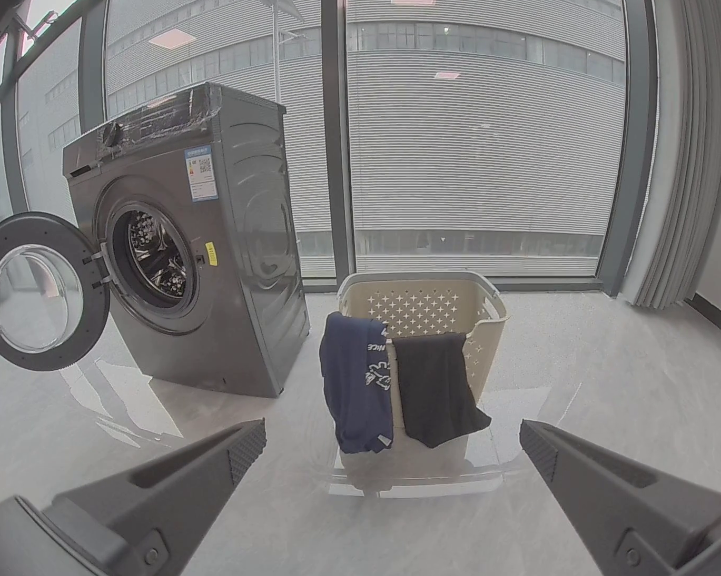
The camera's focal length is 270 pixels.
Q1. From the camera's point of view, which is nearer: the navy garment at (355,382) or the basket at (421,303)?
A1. navy garment

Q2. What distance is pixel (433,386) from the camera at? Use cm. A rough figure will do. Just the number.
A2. 54

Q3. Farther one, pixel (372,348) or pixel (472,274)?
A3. pixel (472,274)

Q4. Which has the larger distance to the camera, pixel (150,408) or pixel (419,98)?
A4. pixel (419,98)

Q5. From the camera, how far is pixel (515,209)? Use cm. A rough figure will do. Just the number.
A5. 119

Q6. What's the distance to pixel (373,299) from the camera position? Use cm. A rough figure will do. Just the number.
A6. 77

